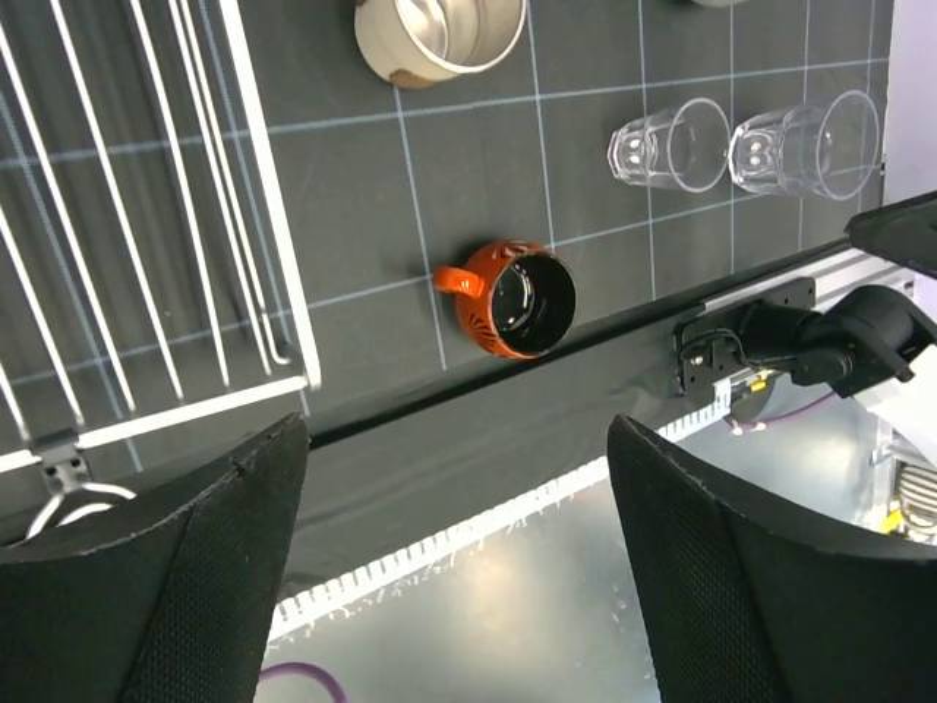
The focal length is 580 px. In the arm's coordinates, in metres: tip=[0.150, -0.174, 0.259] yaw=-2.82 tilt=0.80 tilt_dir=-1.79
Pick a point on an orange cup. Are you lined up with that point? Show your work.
Orange cup: at (516, 292)
Going straight down, the gripper lands at: (312, 334)
Gap right in the picture ≈ 0.169 m
Gap up in the picture ≈ 0.005 m
Picture right, in the arm's axes = (cos(yaw), sin(yaw)) = (cos(-2.82), sin(-2.82)) = (-0.949, -0.316)
Picture up, in the arm's axes = (-sin(yaw), cos(yaw)) = (0.316, -0.949)
Move = gap right × picture right + gap up × picture up = 0.169 × (-0.949, -0.316) + 0.005 × (0.316, -0.949) = (-0.159, -0.058) m
Target = tip + move = (0.150, -0.174) + (-0.159, -0.058) = (-0.009, -0.232) m
Distance to move = √((-0.159)² + (-0.058)²) = 0.169 m
Lined up (within 0.02 m)? 0.169 ≥ 0.02, so no
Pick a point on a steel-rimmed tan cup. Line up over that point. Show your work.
Steel-rimmed tan cup: at (415, 43)
Going straight down, the gripper lands at: (312, 334)
Gap right in the picture ≈ 0.060 m
Gap up in the picture ≈ 0.141 m
Picture right, in the arm's axes = (cos(yaw), sin(yaw)) = (cos(-2.82), sin(-2.82)) = (-0.949, -0.316)
Picture up, in the arm's axes = (-sin(yaw), cos(yaw)) = (0.316, -0.949)
Move = gap right × picture right + gap up × picture up = 0.060 × (-0.949, -0.316) + 0.141 × (0.316, -0.949) = (-0.012, -0.153) m
Target = tip + move = (0.150, -0.174) + (-0.012, -0.153) = (0.138, -0.327) m
Distance to move = √((-0.012)² + (-0.153)²) = 0.153 m
Lined up before the move (within 0.02 m)? 0.153 ≥ 0.02, so no
